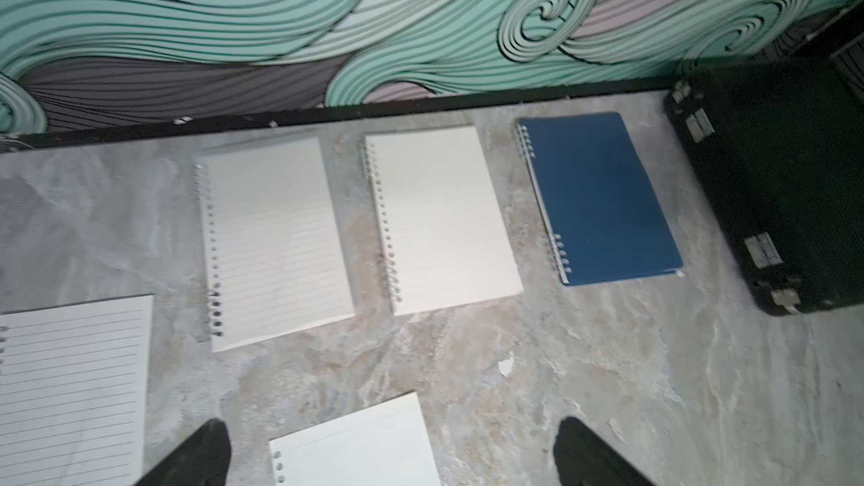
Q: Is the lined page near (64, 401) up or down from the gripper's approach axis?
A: down
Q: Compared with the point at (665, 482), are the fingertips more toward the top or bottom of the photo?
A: top
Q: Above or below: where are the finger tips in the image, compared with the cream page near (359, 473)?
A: above
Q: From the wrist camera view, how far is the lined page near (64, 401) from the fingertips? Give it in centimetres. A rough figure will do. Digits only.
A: 39
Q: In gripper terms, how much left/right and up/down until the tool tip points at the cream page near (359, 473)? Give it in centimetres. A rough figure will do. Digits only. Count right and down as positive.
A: [-3, 23]
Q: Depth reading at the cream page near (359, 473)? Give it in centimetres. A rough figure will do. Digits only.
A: 30
